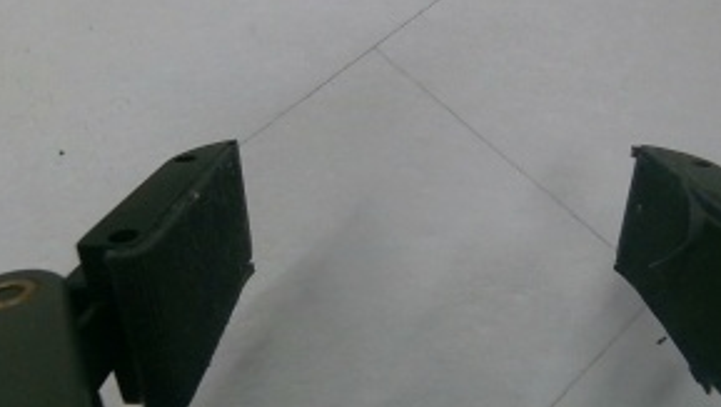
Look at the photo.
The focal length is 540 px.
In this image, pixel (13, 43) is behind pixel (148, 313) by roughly 9.1 centimeters.
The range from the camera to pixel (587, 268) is 11.3 centimeters.
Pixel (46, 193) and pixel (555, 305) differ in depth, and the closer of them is pixel (555, 305).
